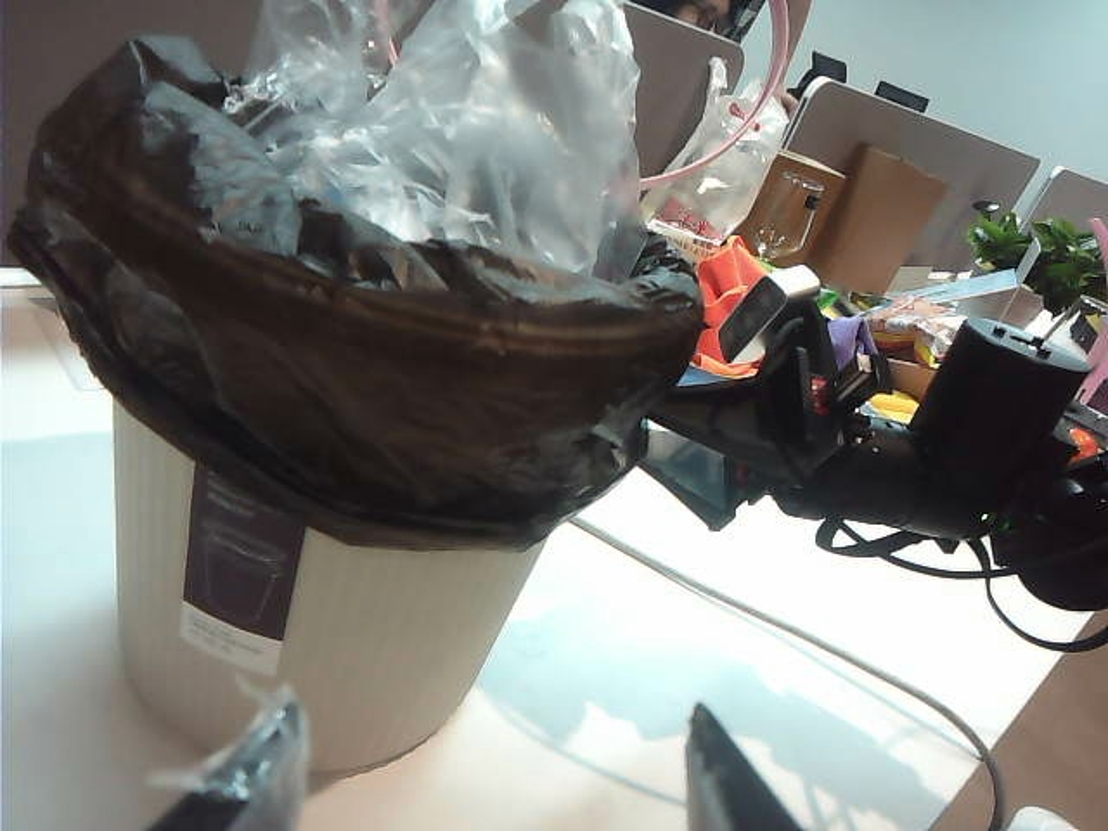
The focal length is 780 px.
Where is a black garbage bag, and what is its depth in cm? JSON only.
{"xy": [433, 393], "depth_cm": 23.3}
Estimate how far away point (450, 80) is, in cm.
26.5
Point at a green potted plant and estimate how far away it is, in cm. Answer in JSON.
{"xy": [1067, 272], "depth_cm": 140.2}
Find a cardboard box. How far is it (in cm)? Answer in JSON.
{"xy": [887, 203], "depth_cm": 133.9}
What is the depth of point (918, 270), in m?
1.810
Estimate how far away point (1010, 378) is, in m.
0.361
